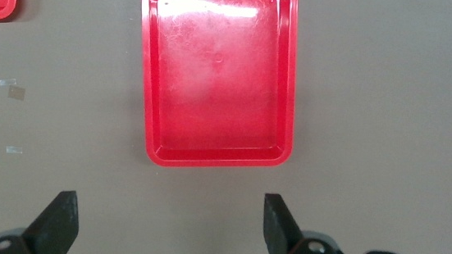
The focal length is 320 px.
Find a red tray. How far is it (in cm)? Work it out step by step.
Pixel: (219, 38)
Endpoints: (144, 71), (294, 71)
Size in pixels = 294 - 144 = 150 px
Physical size ~ 26.0 cm
Depth = focal length * physical size / size in pixels = 320 * 26.0 / 150 = 55.5 cm
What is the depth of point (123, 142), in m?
0.601
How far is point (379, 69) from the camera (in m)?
0.575
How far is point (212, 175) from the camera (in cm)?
60.8
